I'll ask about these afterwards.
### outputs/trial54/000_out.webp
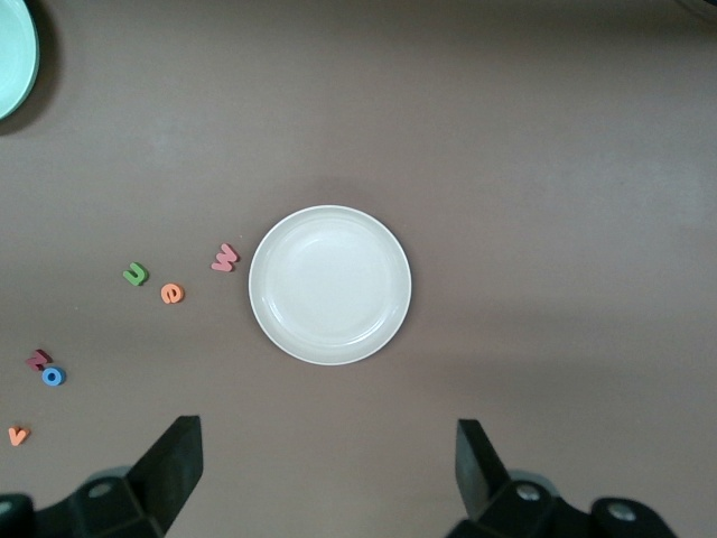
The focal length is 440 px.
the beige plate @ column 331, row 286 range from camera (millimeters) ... 551
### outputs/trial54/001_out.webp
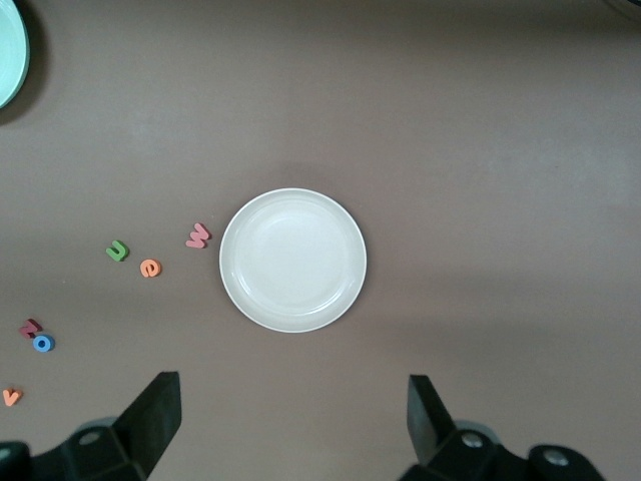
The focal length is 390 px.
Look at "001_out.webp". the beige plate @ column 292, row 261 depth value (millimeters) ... 544
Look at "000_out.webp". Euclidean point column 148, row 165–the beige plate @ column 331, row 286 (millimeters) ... 276
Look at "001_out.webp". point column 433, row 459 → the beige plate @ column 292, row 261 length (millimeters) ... 452
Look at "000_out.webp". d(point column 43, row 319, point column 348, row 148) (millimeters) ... 465
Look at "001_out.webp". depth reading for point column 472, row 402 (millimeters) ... 578
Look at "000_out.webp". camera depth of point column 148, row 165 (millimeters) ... 543
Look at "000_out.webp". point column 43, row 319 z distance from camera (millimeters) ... 573
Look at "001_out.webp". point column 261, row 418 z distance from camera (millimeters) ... 588
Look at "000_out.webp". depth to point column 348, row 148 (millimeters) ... 537
